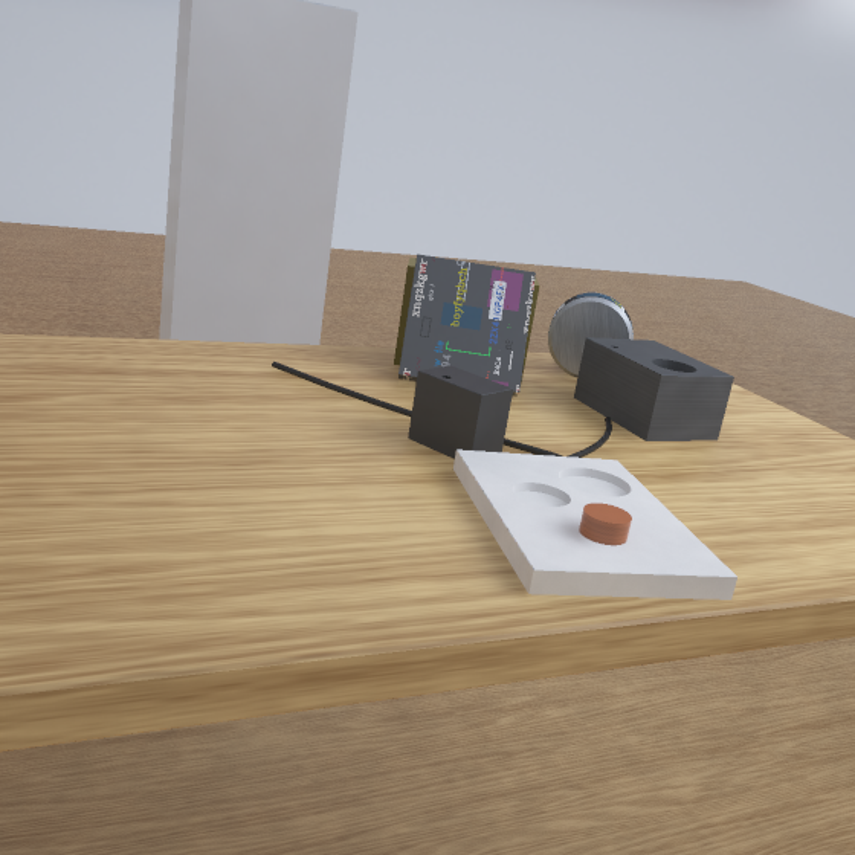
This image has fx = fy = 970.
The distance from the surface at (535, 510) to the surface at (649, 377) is 263 mm.
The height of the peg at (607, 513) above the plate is 14 mm.
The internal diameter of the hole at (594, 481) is 50 mm.
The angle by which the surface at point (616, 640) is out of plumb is 0°.
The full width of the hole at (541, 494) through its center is 39 mm.
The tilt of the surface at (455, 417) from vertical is 0°.
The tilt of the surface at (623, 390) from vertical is 0°.
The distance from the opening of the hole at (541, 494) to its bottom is 6 mm.
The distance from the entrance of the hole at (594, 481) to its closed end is 6 mm.
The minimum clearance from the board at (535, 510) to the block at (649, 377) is 113 mm.
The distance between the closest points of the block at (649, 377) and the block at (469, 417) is 158 mm.
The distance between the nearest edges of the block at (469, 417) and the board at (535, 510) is 8 mm.
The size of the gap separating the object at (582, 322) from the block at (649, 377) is 34 mm.
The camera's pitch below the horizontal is 19°.
